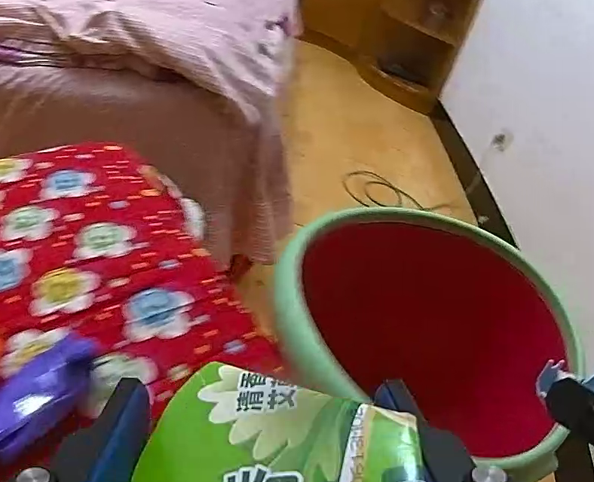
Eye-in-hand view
the depth at the green wrapper at pixel (281, 464)? Answer in centimeters. Round it.
Answer: Roughly 9 cm
What's the z-distance of the bin at pixel (424, 328) from the camera? Answer in centimeters. Round it.
Answer: Roughly 44 cm
How far back from the lens is the spot at pixel (407, 169)? Answer in centimeters. Round it.
Answer: Roughly 184 cm
